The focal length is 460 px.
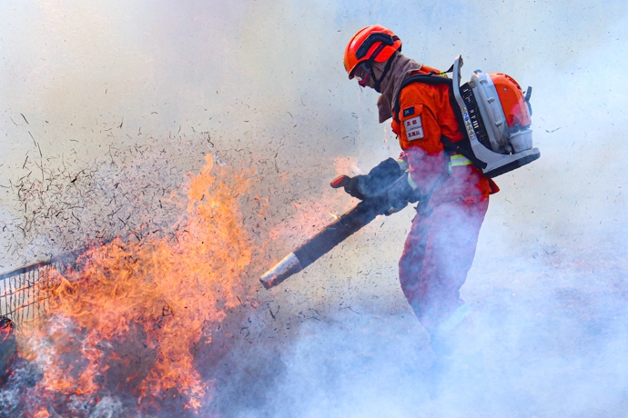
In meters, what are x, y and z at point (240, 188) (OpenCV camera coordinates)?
(-0.79, -0.22, 4.95)

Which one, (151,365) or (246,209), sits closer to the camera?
(151,365)

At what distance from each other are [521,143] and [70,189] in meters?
5.29

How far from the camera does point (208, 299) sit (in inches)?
170

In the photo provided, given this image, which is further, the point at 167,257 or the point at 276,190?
the point at 276,190

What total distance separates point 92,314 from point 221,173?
108 inches

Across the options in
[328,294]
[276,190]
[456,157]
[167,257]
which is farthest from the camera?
[276,190]

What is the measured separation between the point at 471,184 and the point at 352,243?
282cm

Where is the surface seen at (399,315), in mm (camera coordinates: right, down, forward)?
(873, 1098, 4684)

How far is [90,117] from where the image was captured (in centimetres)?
671

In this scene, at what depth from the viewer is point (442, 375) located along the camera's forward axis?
3.47 m

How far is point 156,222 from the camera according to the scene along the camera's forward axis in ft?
16.4

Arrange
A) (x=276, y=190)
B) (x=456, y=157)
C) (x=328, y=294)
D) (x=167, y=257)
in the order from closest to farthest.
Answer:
1. (x=456, y=157)
2. (x=167, y=257)
3. (x=328, y=294)
4. (x=276, y=190)

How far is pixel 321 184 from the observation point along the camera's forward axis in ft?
21.4

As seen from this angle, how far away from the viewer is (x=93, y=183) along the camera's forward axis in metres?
5.58

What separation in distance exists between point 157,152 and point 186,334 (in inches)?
118

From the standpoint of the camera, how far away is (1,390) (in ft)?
10.8

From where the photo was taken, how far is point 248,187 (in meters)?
5.65

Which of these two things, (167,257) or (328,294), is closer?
(167,257)

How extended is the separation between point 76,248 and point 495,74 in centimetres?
422

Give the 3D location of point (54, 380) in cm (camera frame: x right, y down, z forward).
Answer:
(-202, 133, 351)

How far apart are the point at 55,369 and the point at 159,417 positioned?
3.17 feet

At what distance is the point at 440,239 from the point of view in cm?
342
